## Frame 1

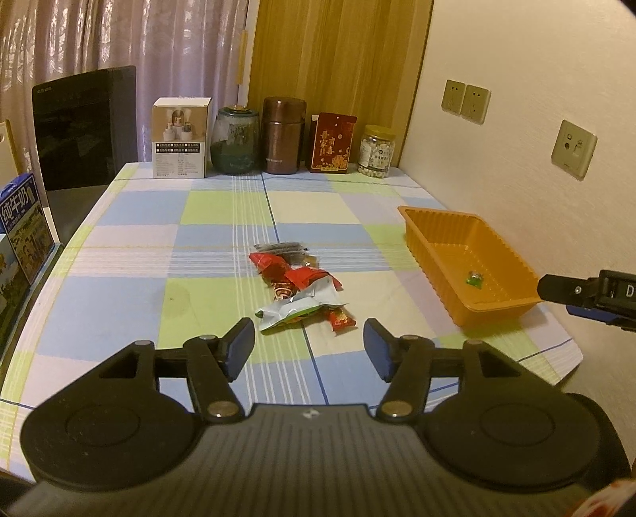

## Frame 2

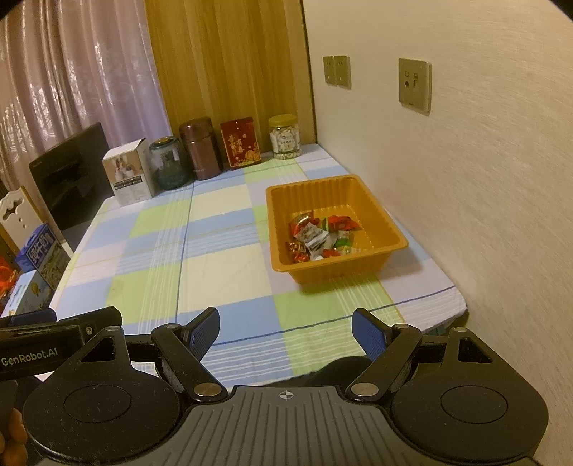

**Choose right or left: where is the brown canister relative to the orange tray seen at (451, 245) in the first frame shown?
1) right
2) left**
2

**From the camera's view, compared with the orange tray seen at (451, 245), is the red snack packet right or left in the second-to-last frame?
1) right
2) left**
2

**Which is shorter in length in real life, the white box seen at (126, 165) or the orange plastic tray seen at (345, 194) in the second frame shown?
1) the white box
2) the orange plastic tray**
1

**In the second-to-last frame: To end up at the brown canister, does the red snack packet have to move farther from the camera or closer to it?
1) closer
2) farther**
2

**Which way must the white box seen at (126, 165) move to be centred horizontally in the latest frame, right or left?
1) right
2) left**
1

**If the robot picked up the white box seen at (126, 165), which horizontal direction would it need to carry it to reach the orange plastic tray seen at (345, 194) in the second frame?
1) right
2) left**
1

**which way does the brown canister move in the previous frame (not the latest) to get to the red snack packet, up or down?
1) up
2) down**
2

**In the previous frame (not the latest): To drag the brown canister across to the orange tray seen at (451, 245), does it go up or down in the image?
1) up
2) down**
2

